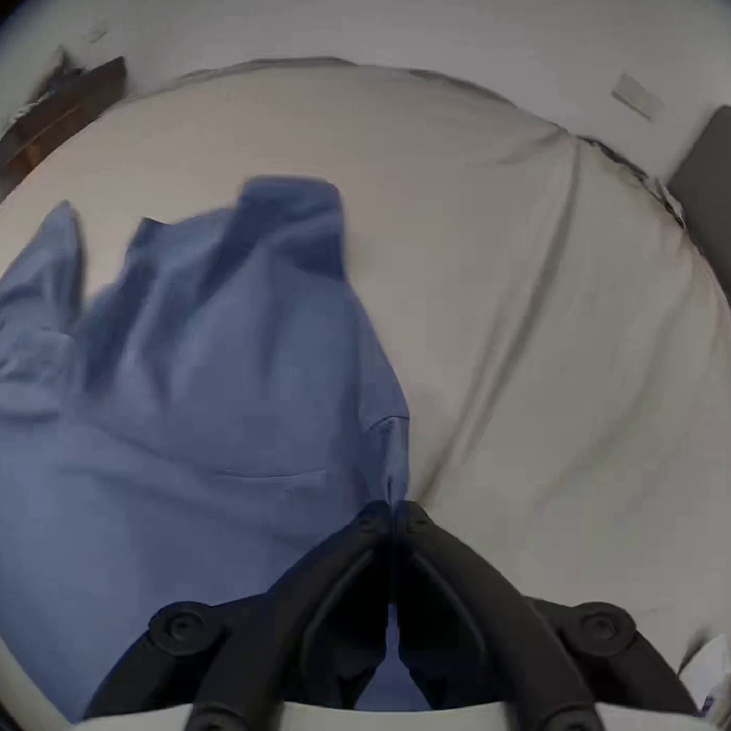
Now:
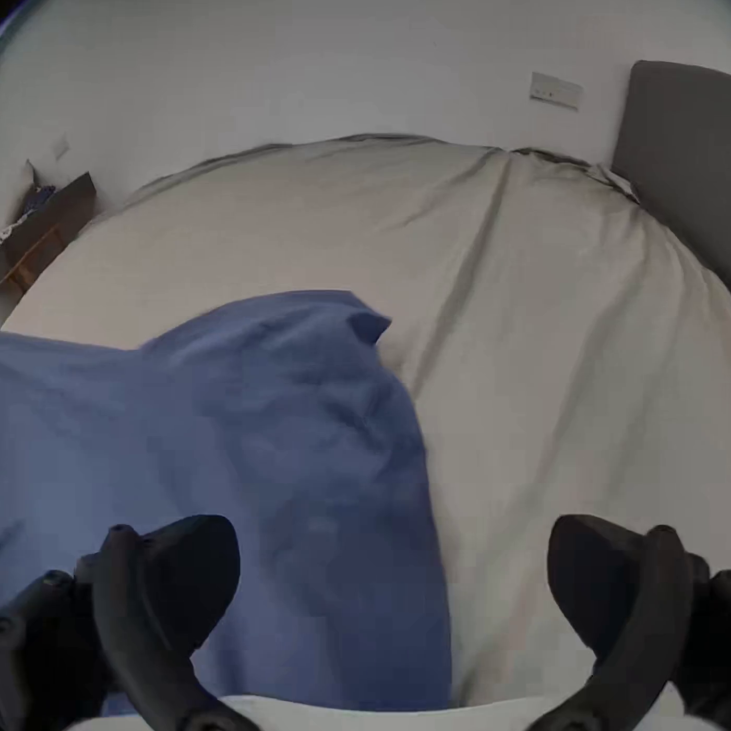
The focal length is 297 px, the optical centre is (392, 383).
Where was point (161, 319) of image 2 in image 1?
[208, 183]
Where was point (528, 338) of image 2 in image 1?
[617, 311]
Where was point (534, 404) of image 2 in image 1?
[624, 373]
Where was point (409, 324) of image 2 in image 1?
[520, 259]
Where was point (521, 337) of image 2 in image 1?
[611, 308]
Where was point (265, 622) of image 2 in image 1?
hidden
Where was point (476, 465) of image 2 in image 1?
[585, 417]
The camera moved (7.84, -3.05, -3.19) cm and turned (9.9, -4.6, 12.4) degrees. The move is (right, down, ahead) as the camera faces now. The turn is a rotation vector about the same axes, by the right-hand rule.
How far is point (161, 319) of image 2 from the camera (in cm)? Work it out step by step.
Match in image 1: (208, 183)
Lens distortion: too large to triangulate
Depth ≈ 25.3 cm
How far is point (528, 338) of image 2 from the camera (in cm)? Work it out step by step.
Match in image 1: (617, 311)
Lens distortion: too large to triangulate
Depth ≈ 22.6 cm
